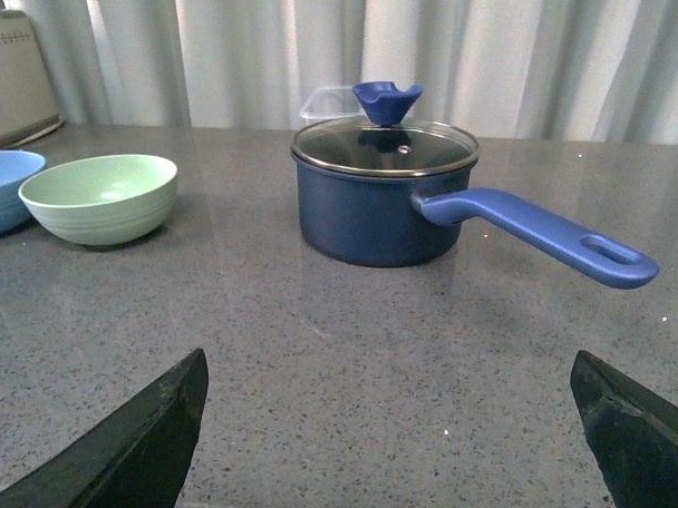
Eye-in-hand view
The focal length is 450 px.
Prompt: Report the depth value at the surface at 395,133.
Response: From the viewpoint of this photo, the surface at 395,133 is 43.1 centimeters away.

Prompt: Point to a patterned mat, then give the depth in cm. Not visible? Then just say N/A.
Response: N/A

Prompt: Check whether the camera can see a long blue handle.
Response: Yes

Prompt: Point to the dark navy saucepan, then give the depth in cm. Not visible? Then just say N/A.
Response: 384,203, 35.6 centimeters

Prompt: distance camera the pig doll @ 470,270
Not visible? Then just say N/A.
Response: N/A

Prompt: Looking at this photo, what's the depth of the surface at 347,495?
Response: The range from the camera to the surface at 347,495 is 21.2 centimeters.

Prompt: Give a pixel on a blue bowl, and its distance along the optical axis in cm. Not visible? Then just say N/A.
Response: 5,189, 41.1 centimeters

